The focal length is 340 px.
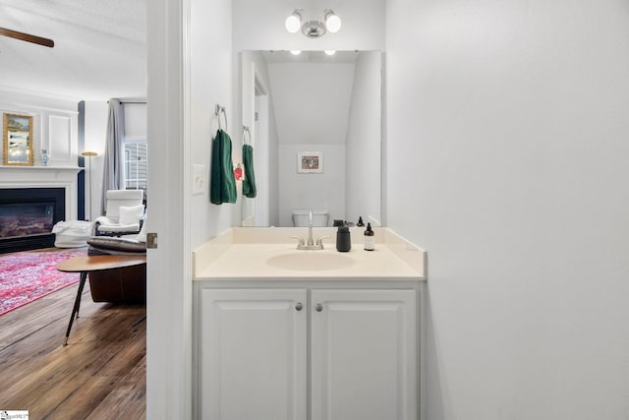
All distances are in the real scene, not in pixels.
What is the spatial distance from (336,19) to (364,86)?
0.40 m

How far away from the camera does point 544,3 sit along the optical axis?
655 millimetres

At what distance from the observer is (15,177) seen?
5.55m

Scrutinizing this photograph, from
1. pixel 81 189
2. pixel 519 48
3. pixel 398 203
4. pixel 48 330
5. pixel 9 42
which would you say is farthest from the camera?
pixel 81 189

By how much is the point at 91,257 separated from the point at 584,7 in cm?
342

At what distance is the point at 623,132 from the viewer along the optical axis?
1.66 feet

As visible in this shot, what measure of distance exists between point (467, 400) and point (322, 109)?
1.68 metres

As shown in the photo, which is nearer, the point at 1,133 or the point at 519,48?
the point at 519,48

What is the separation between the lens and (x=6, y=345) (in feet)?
7.57

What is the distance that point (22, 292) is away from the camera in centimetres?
338

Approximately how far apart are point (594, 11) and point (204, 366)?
1496 millimetres

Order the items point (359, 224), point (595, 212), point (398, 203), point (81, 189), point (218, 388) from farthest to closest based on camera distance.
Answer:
1. point (81, 189)
2. point (359, 224)
3. point (398, 203)
4. point (218, 388)
5. point (595, 212)

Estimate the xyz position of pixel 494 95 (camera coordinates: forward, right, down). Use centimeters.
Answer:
(84, 44, -28)

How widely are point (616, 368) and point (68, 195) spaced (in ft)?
24.7

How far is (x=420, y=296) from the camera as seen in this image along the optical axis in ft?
4.44

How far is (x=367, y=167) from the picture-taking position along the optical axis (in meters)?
2.06

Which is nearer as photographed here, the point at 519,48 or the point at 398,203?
the point at 519,48

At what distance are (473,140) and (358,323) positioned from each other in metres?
0.79

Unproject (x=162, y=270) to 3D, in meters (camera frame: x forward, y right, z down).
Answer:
(1.21, -0.54, 0.21)

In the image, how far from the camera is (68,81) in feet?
17.6

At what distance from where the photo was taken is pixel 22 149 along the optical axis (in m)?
5.67

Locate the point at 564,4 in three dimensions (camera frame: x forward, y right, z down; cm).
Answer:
(61, 45, -37)

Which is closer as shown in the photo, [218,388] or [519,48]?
[519,48]
